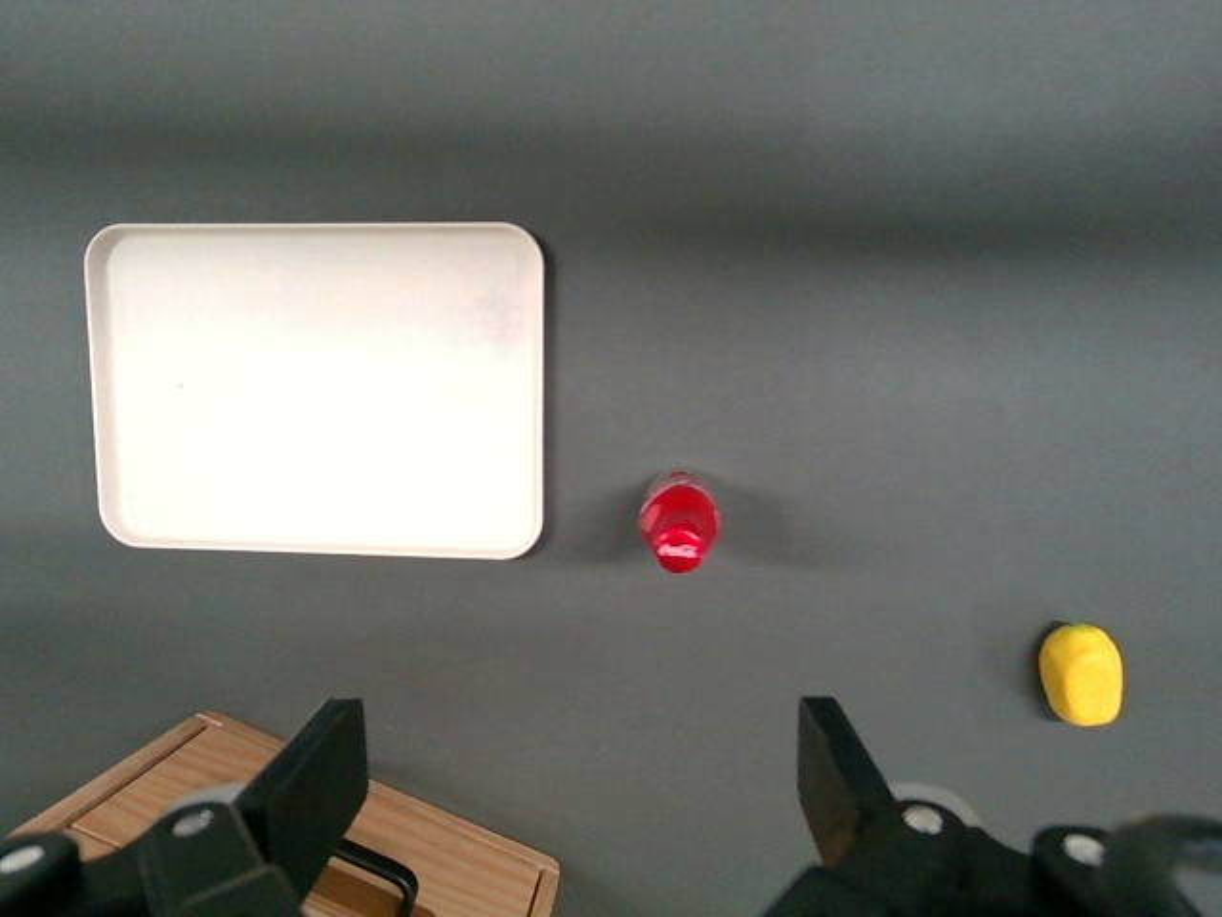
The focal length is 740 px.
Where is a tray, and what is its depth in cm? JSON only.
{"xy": [319, 386], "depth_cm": 59.9}
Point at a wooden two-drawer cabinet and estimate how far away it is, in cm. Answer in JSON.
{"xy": [432, 837], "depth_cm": 59.3}
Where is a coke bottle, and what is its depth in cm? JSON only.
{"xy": [678, 520], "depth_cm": 43.2}
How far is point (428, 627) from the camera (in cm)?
61.6
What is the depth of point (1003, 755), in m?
0.601
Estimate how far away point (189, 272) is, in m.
0.595
